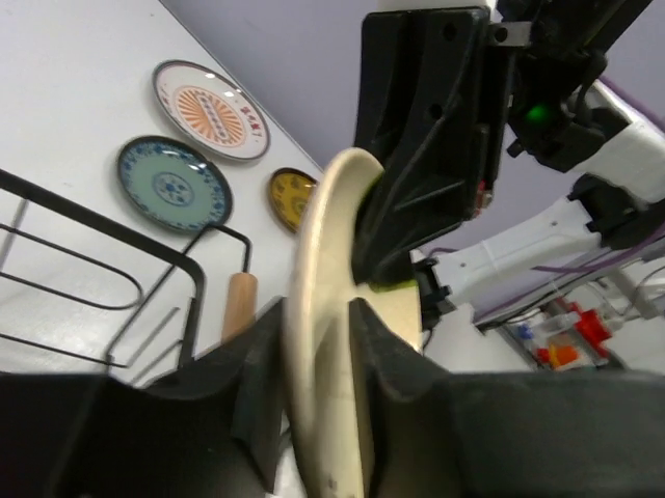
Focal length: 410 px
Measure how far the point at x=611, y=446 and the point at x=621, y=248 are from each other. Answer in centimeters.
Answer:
55.2 centimeters
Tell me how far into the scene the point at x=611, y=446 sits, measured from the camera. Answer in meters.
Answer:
0.030 meters
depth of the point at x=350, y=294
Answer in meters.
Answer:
0.169 meters
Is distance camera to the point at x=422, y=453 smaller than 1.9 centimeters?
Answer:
No
